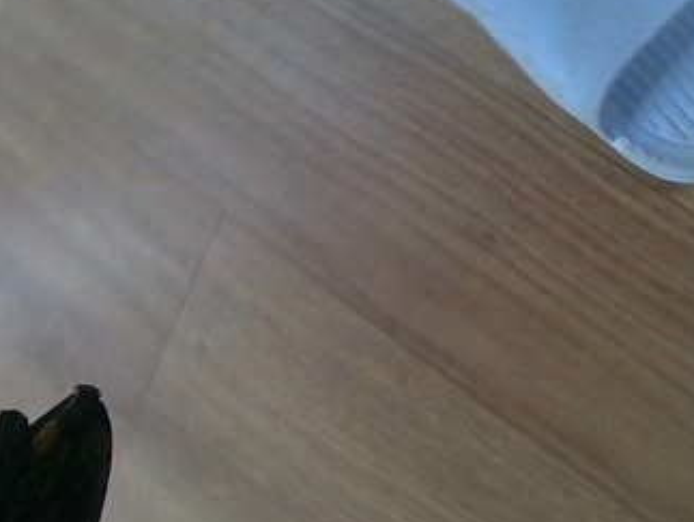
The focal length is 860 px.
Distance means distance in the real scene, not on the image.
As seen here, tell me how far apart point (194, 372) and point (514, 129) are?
194 mm

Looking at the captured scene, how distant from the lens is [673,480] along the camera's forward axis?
1.002 ft

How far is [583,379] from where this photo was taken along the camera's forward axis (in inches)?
12.12

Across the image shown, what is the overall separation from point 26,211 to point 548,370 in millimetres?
262

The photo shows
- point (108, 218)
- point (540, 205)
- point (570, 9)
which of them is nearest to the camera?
point (570, 9)

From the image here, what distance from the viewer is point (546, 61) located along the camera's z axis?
23.4 cm

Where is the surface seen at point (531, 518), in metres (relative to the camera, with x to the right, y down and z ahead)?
(0.073, 0.101, 0.338)

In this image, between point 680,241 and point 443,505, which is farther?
point 443,505

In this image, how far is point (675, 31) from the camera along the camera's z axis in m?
0.235

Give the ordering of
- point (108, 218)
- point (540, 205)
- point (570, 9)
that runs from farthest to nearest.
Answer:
point (108, 218)
point (540, 205)
point (570, 9)

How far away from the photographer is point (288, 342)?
1.194ft

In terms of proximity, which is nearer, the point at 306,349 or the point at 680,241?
the point at 680,241

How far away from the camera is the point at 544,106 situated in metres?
0.277

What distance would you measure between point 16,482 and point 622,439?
0.875 feet

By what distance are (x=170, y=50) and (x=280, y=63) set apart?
0.053 m

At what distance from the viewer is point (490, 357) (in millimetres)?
321

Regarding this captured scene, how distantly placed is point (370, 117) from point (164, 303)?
14.3 centimetres

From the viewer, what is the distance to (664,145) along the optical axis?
25.0cm

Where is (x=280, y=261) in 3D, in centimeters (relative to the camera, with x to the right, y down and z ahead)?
(-2.7, 0.0, 35.2)

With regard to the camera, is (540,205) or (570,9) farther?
(540,205)

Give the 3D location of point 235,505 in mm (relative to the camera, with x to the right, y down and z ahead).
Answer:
(-53, 117, 414)

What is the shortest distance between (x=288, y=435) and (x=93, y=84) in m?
0.175

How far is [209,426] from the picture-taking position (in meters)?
0.404
